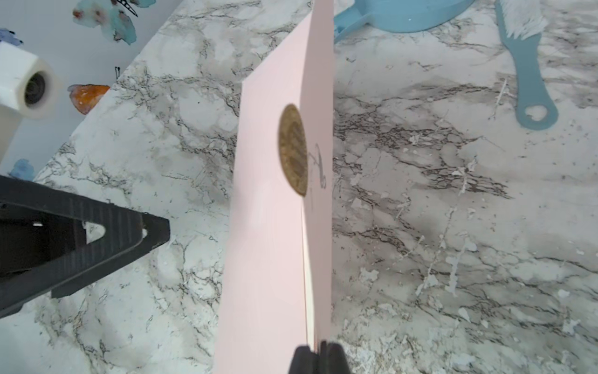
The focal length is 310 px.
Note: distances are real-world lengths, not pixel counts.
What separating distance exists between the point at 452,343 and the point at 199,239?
0.782 ft

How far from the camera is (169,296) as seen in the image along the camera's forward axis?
0.302 meters

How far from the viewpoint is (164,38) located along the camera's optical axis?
50.9cm

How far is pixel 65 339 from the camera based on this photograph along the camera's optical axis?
31.8cm

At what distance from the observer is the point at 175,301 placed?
0.298m

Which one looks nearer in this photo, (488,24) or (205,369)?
(205,369)

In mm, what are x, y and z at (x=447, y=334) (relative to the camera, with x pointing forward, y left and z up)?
(219, -106, -98)

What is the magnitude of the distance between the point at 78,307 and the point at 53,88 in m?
0.250

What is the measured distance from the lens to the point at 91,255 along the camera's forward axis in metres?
0.130

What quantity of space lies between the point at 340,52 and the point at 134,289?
33.1 centimetres

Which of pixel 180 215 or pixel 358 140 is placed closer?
pixel 358 140

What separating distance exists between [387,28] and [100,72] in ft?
1.580

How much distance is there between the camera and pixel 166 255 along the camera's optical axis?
12.78 inches

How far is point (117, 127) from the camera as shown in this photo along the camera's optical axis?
445 mm

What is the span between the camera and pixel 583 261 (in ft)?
0.697

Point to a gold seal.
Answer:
(292, 148)

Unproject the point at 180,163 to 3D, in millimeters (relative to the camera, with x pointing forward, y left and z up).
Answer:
(375, 139, 26)

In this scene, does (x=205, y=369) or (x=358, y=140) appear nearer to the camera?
(x=205, y=369)
